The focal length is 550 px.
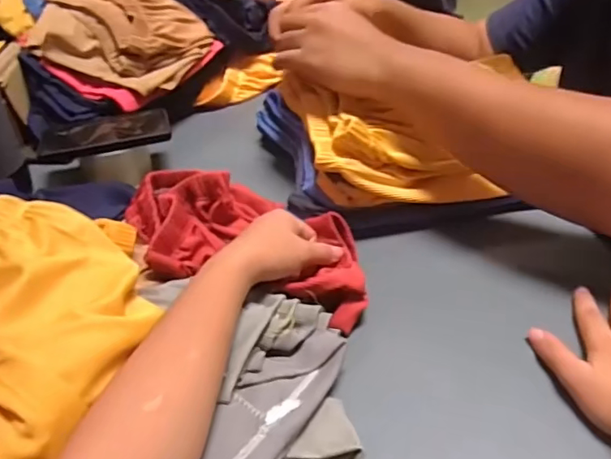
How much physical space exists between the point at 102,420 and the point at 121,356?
0.221 ft

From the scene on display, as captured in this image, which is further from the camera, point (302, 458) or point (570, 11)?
point (570, 11)

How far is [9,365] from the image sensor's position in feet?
1.00

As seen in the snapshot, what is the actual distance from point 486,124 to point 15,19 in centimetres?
66.0

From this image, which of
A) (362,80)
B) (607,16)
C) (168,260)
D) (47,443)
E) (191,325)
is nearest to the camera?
(47,443)

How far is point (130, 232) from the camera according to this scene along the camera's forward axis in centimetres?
44.7

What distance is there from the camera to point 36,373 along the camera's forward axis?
12.05 inches

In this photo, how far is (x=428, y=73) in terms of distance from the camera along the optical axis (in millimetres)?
501

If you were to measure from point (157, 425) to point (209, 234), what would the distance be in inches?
9.10

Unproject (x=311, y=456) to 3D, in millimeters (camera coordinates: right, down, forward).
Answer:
(3, 148, 355)

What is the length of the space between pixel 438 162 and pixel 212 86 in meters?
0.40

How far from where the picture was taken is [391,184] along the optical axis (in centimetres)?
52.4

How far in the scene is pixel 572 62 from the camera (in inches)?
30.09

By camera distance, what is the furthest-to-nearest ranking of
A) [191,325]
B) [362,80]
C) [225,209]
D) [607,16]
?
[607,16], [362,80], [225,209], [191,325]

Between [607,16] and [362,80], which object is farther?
[607,16]

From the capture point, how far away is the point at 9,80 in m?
0.68

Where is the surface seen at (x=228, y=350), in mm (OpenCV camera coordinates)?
(-54, 84, 373)

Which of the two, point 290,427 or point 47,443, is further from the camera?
point 290,427

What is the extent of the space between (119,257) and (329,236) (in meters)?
0.18

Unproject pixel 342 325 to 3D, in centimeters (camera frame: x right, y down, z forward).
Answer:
(2.9, 7.6, 43.8)

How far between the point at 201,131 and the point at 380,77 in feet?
1.28

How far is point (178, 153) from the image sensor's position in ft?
2.75

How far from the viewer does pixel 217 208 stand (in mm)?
490
